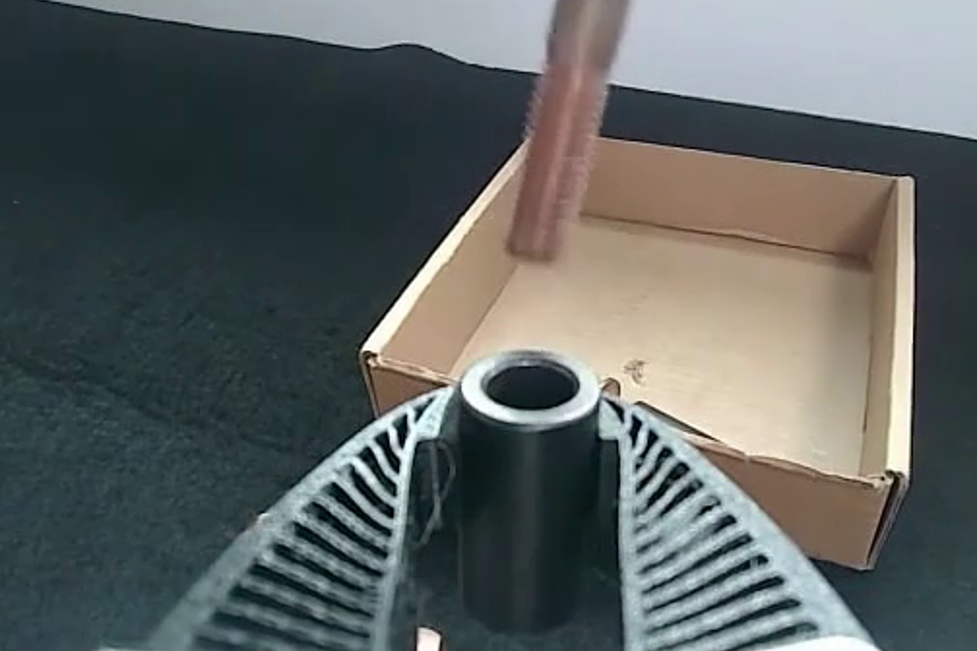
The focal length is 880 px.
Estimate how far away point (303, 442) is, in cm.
29.5
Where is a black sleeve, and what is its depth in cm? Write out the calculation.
Position in the image: (522, 502)
Endpoints: (529, 351), (529, 630)
Size in pixels = 630 - 351 = 279 px
Real size ≈ 4.1 cm
Depth = focal length * real size / size in pixels = 880 * 4.1 / 279 = 12.9 cm
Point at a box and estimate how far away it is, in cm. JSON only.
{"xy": [751, 303], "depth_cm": 34.4}
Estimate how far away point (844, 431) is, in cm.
29.0
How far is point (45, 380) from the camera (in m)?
0.33
